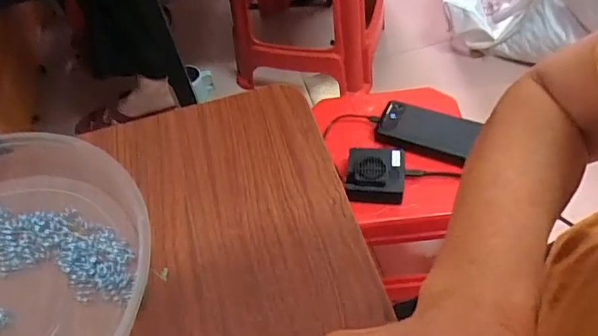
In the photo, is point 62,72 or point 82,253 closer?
point 82,253

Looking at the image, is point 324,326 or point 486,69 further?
point 486,69

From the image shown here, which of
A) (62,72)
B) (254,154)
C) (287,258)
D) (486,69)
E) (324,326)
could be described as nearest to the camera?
(324,326)

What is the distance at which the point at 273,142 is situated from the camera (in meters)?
0.368

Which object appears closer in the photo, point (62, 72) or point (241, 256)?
point (241, 256)

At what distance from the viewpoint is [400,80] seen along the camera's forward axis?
3.990ft

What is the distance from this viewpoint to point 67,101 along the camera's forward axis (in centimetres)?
138.8

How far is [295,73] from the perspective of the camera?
3.665ft

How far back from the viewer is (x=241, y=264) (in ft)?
1.016

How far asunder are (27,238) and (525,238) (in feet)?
1.049

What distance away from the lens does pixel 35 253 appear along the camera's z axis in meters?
0.322

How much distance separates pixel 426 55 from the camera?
46.70 inches

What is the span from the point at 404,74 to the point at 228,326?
1040 mm

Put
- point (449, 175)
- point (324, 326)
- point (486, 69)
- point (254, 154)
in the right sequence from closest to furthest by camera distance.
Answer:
point (324, 326)
point (254, 154)
point (449, 175)
point (486, 69)

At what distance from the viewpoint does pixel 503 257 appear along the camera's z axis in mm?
222

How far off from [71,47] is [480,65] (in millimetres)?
1091

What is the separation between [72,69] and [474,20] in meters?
1.076

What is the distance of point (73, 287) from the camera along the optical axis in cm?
30.5

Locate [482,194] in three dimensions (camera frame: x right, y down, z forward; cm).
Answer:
(10.5, 1.5, 26.5)

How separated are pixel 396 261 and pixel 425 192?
10.40 inches

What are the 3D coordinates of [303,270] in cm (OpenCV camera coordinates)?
(0.3, 6.7, 30.5)

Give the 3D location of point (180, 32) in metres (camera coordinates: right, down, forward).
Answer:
(-0.375, -0.428, 1.467)

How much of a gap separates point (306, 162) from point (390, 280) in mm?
441
